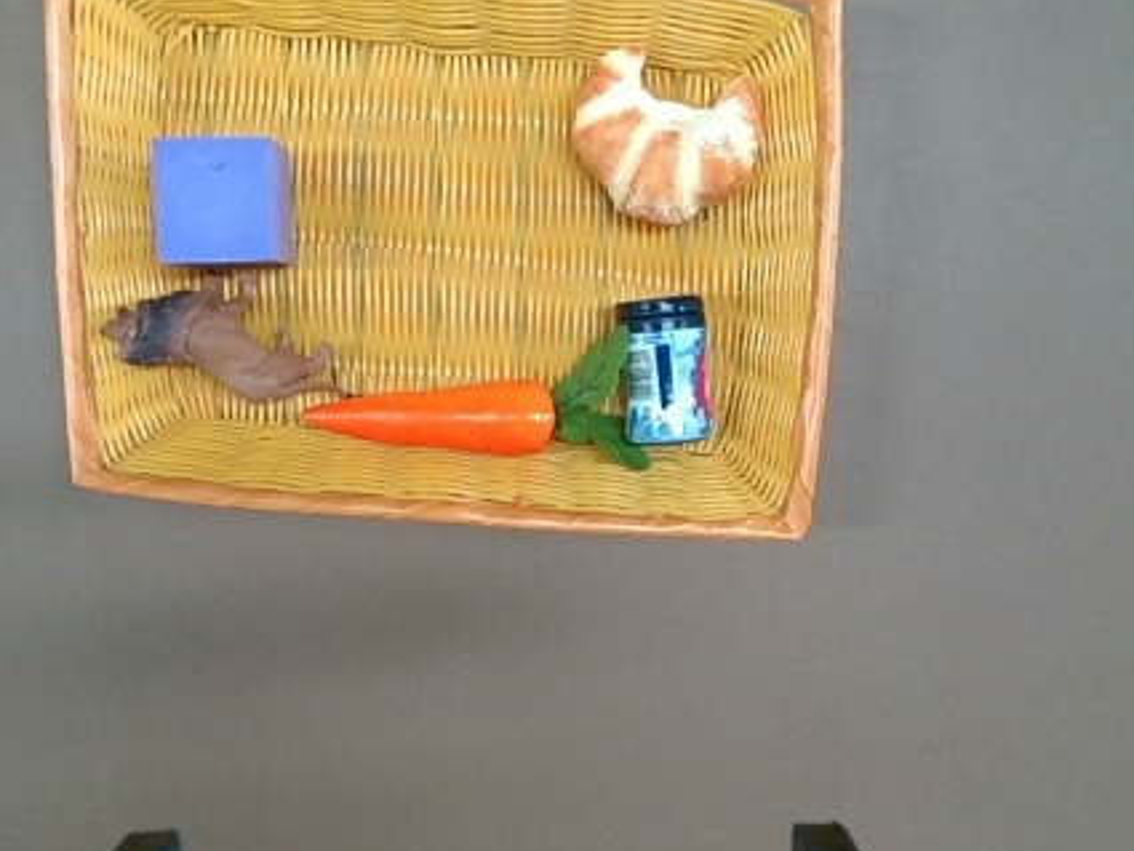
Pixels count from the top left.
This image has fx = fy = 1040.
From the camera's view, which way should the purple cube at pixel (220, 188) not be slid if it is meant to get closer to the carrot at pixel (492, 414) sideways: right or left?
Answer:
Left
Facing the camera, which way do I nudge the purple cube at pixel (220, 188) so it gets nearer the carrot, my right or left?
Answer:
Left
If the camera can't move and both are equally far away, which of the basket at pixel (414, 73) or the purple cube at pixel (220, 188) would need a more telephoto setting to fill the picture?
Answer:
The purple cube
With the purple cube at pixel (220, 188) in the right hand and the basket at pixel (414, 73) in the left, each pinched across its width, which hand has the larger gap between its fingers, left arm or right arm?
Answer:
Left arm
